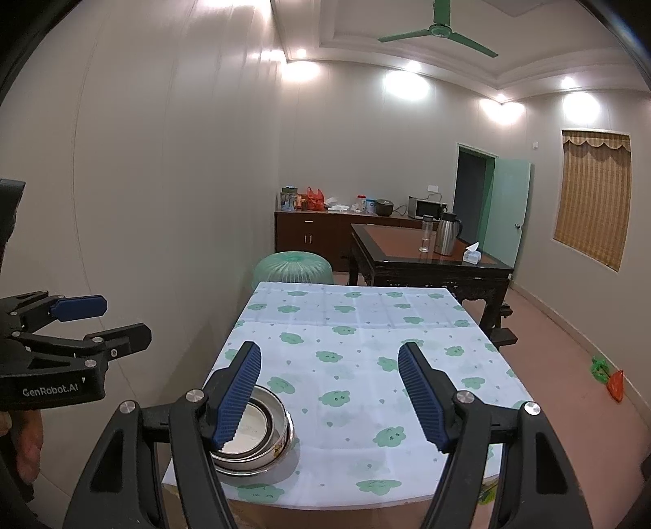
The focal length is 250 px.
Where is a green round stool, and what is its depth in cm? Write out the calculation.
Pixel: (285, 267)
Endpoints: (253, 271), (331, 266)
Size in pixels = √((331 - 253)² + (271 - 266)²) = 78 px
True size ≈ 53.5 cm
Depth = focal length × true size / size in pixels = 250 × 53.5 / 78 = 171.5 cm
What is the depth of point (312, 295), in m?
0.928
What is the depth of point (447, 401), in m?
0.074
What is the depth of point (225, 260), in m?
1.332
